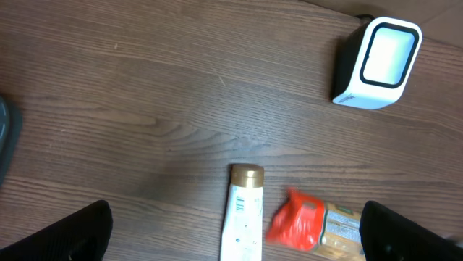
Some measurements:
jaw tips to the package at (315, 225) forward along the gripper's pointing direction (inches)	7.3
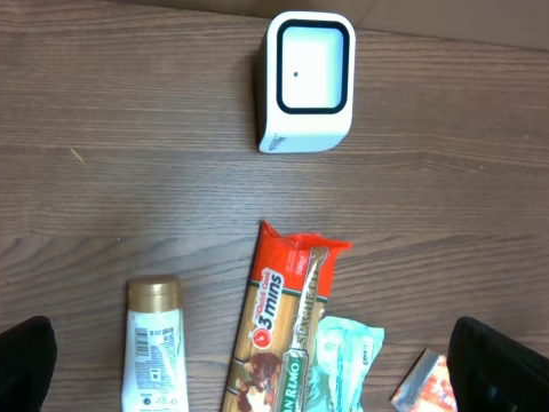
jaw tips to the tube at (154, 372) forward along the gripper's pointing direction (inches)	6.4
